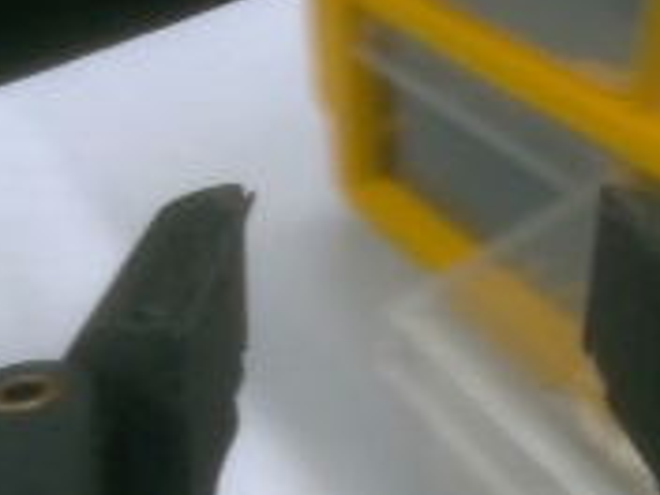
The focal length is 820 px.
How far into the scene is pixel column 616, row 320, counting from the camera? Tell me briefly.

Maybe 92 millimetres.

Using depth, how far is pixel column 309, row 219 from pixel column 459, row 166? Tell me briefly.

Roughly 94 millimetres.

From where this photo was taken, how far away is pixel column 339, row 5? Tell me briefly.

Roughly 290 millimetres from the viewpoint.

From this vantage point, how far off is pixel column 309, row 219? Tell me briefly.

374 millimetres.

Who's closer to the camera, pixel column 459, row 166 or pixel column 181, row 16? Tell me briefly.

I'd say pixel column 459, row 166.

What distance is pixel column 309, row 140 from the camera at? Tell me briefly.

Looks like 416 millimetres.

